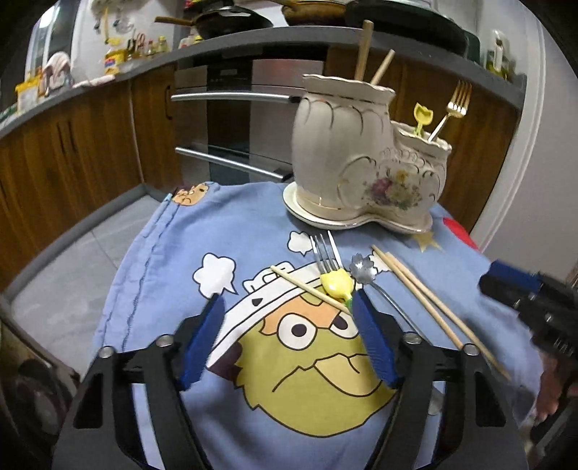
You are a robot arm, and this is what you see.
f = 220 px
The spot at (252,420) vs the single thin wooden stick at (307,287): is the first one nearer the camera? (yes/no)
Yes.
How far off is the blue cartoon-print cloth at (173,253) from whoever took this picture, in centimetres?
It's about 18 cm away.
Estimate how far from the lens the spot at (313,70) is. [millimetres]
Maybe 398 mm.
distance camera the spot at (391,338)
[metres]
It's 0.07 m away.
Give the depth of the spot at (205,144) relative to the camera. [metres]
It's 0.69 m away.
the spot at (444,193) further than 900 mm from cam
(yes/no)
No.
